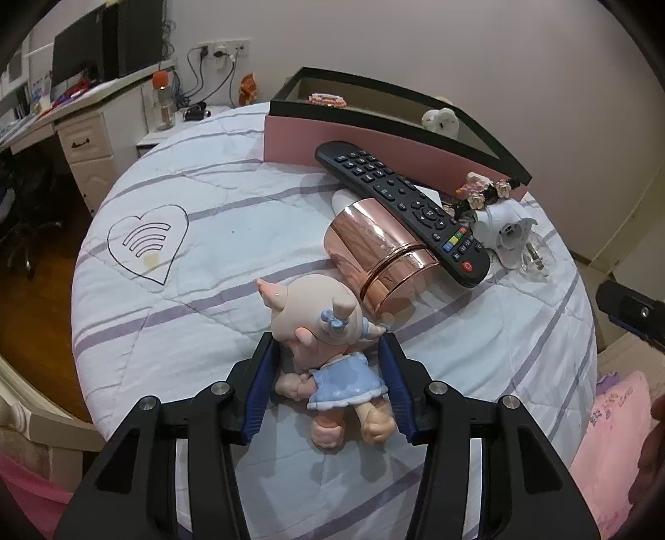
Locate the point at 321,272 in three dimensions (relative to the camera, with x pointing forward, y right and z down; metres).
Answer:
(0.146, -0.002, 0.000)

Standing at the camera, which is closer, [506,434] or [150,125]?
[506,434]

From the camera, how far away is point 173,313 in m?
0.115

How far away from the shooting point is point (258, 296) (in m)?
0.130

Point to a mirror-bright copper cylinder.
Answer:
[378, 254]

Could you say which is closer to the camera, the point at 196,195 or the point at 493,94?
the point at 196,195

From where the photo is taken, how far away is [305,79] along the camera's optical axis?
1.042 ft

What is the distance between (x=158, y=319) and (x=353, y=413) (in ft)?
0.348

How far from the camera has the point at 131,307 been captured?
0.363ft

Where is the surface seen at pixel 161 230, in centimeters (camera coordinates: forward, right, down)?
(14.3, -10.9, -2.8)

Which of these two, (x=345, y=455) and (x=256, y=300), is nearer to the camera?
(x=345, y=455)

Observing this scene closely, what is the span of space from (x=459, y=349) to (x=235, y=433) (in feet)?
0.411

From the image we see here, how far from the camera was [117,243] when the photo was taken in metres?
0.130

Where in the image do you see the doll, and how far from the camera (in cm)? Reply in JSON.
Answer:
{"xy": [328, 332], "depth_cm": 9.2}

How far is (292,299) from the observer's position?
3.89 inches

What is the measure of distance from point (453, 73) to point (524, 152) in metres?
0.652

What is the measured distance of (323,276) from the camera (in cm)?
10.8

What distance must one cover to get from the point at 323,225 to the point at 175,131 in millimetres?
995

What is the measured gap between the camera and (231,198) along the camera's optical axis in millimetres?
170

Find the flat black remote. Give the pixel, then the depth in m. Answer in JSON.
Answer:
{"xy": [399, 208], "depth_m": 0.150}
